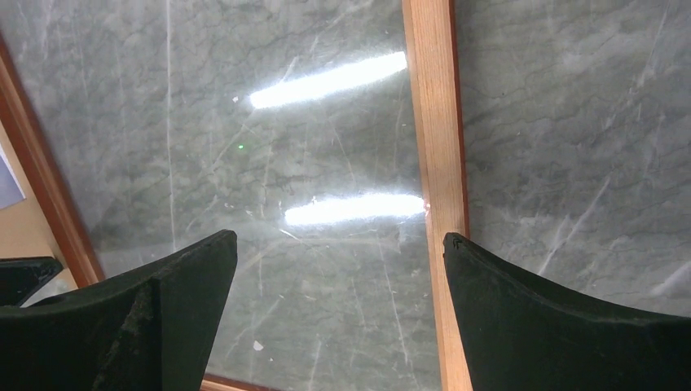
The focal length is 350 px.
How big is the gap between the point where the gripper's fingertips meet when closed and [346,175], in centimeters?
4.9

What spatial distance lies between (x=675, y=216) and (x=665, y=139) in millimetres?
33

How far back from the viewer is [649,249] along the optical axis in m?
0.15

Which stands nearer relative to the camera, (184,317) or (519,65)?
(184,317)

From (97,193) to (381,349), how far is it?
9.67 inches

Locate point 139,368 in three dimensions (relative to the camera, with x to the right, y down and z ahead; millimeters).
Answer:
(-50, 41, 82)

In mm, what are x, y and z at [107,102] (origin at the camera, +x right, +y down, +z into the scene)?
(-166, -62, 237)

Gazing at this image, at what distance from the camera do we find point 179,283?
10.1cm

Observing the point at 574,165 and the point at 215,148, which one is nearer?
the point at 574,165

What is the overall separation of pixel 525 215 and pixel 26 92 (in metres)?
0.35

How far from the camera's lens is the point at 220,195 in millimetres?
228

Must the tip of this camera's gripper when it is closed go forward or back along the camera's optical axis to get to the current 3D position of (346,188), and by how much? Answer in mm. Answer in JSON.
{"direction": "forward", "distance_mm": 43}

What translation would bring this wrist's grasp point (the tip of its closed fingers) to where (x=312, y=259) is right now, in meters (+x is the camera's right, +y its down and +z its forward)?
(-0.019, 0.022, 0.069)

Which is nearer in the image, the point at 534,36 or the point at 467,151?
the point at 534,36

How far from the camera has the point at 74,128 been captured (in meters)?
0.26

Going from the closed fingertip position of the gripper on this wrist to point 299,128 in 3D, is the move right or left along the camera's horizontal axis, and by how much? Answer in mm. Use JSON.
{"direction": "left", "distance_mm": 22}

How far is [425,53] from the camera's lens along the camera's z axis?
14.4 centimetres

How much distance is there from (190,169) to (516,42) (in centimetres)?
19.8

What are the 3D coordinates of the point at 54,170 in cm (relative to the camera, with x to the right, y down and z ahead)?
(-23.8, -1.9, 27.9)

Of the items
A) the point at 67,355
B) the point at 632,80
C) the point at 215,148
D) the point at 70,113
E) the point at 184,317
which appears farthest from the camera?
the point at 70,113

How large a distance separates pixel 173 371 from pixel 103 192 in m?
0.23

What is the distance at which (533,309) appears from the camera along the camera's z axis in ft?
0.24

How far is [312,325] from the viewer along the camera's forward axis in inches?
9.35

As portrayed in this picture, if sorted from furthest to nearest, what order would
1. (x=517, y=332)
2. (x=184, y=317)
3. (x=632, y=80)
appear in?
(x=632, y=80), (x=184, y=317), (x=517, y=332)

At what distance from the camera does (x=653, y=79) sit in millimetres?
130

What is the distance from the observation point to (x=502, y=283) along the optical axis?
9.0cm

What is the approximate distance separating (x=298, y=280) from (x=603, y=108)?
18.5 centimetres
